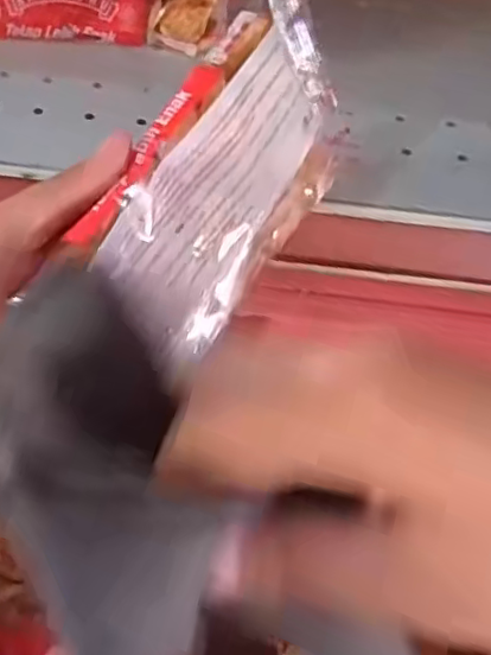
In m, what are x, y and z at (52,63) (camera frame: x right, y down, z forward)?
(-0.097, -0.136, 0.333)

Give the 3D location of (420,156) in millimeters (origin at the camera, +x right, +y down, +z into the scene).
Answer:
(80, -83, 340)

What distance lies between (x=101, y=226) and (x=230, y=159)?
5.7cm

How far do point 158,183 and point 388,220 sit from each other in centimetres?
11.7

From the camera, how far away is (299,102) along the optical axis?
10.65 inches

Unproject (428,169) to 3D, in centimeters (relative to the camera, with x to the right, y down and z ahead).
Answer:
(8.3, -7.6, 33.6)

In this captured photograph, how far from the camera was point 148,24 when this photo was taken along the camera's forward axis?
13.26 inches

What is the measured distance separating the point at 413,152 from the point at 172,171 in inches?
5.87

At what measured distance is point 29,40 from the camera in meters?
0.337

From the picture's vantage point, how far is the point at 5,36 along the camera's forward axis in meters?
0.335

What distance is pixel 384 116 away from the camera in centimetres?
35.0

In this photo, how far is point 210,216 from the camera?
0.815 feet

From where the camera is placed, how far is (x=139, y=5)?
33.0cm

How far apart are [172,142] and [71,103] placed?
0.373 feet

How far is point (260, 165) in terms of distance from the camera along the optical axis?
25.8 cm

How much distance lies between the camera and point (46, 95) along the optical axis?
322 mm

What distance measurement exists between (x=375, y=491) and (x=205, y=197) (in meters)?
0.117
